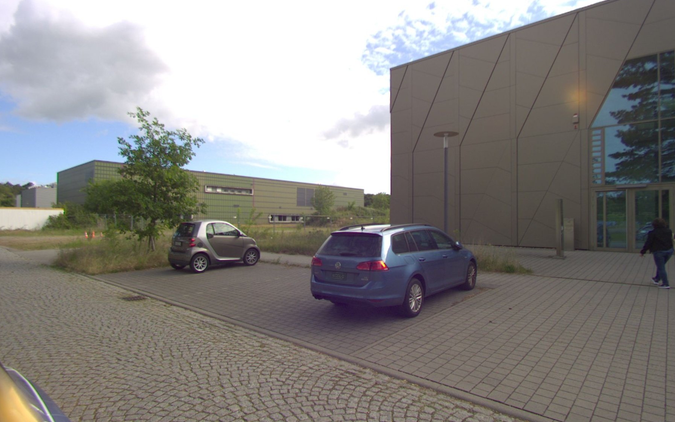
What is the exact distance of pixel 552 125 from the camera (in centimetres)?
1641

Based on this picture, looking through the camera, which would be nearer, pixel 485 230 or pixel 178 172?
pixel 178 172

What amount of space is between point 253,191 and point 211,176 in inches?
388

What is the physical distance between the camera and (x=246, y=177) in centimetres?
7786

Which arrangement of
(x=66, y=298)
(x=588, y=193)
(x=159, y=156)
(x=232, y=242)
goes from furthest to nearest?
(x=588, y=193) → (x=159, y=156) → (x=232, y=242) → (x=66, y=298)

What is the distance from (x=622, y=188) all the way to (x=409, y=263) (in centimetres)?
1339

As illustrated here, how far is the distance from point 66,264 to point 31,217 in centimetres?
3685

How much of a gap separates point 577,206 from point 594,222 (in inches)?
34.0

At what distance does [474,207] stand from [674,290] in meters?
10.9

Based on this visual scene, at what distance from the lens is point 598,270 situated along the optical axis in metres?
10.5

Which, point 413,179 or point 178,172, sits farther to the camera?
point 413,179

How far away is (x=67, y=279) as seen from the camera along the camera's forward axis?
10557 millimetres

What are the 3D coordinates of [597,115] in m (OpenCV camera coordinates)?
(10.54, -3.75, 15.28)

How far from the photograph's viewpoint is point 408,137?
21159 mm

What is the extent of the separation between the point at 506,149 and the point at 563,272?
8724 millimetres

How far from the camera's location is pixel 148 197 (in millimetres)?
14852

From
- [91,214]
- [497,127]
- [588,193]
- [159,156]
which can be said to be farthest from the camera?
[91,214]

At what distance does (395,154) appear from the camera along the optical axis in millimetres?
21666

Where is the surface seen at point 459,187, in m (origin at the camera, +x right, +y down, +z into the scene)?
(6.18, -1.17, 19.04)

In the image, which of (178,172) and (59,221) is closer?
(178,172)

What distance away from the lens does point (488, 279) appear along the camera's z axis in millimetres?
9378

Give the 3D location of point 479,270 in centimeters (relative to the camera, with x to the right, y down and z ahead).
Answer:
(319, 129, 847)

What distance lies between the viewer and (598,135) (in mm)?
15261
